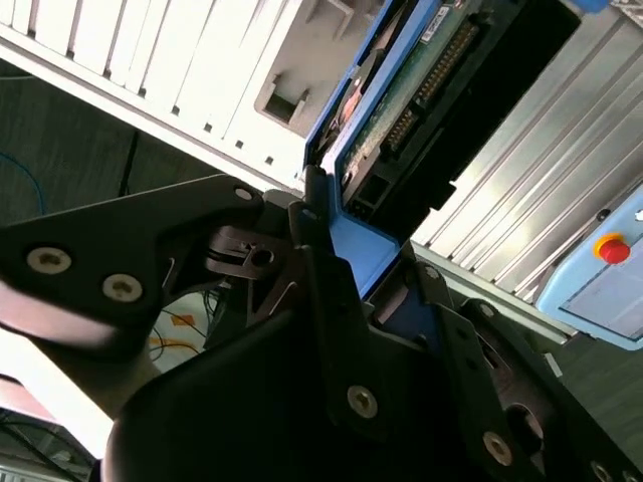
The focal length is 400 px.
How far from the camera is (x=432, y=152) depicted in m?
0.121

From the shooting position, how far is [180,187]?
0.101m

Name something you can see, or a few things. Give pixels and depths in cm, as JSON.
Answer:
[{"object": "disk", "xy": [401, 95], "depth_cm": 12.7}]

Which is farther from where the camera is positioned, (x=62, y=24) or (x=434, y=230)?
(x=434, y=230)

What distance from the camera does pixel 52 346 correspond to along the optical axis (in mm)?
65

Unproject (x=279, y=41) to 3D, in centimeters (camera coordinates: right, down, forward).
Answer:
(-4.2, -20.5, 41.1)

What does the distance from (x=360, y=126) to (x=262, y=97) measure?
308mm

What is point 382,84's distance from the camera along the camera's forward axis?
14.3 cm

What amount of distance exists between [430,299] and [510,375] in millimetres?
29

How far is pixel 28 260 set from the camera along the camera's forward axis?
6.5 centimetres

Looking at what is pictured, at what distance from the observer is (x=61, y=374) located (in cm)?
6.3

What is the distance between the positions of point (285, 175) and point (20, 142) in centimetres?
132.1

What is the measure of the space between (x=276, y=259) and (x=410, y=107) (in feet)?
0.196

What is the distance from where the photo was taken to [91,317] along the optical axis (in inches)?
2.47

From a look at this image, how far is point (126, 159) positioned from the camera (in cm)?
135.8

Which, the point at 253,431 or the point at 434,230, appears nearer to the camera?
the point at 253,431

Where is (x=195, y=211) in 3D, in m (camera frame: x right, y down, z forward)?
(-0.030, -0.007, 0.095)

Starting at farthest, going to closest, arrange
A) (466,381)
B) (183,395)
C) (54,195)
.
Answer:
(54,195) > (466,381) > (183,395)
